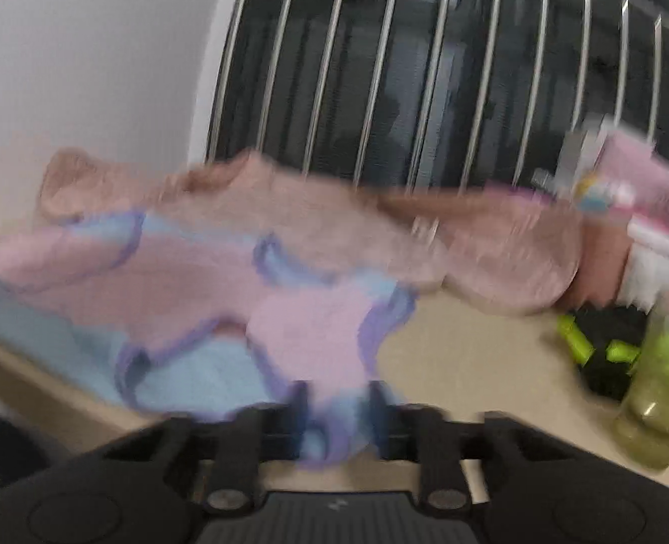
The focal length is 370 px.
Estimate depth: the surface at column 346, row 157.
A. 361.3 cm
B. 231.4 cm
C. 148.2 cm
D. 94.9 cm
D
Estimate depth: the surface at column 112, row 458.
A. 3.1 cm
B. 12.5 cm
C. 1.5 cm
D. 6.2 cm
D
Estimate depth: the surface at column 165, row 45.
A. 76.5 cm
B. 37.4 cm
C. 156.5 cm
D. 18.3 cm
A
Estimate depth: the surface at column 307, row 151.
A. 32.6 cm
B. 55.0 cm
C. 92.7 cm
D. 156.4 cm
C
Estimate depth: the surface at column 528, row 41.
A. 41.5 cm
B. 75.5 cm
B
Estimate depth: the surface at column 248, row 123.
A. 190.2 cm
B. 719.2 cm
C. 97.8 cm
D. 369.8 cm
C
